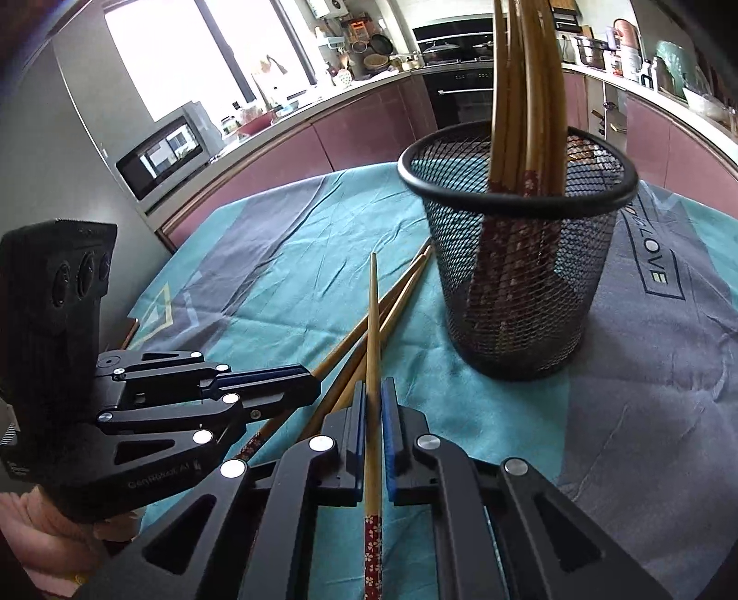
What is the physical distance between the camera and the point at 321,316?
0.189 meters

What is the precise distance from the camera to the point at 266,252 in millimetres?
275

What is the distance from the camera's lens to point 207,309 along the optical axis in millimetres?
252

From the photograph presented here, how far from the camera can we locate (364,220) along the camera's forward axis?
25.0cm

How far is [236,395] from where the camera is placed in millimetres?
110

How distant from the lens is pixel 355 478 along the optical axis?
0.068 meters

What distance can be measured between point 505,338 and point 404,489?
0.231ft

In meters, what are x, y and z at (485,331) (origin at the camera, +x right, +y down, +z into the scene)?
(0.046, 0.005, 0.109)

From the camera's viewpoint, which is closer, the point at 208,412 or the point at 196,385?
the point at 208,412

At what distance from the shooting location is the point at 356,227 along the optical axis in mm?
246

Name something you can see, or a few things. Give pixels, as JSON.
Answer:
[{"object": "cup", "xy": [516, 258]}]

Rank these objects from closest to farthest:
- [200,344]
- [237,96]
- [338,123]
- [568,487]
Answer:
[568,487] → [200,344] → [338,123] → [237,96]

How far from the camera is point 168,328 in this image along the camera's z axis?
262 mm

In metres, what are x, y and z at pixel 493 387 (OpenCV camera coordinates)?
(0.057, 0.032, 0.121)

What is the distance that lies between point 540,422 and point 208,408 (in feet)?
0.461

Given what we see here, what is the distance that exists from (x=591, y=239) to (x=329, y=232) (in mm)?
228

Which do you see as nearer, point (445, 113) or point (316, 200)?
point (316, 200)

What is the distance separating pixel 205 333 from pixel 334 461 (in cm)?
20.9
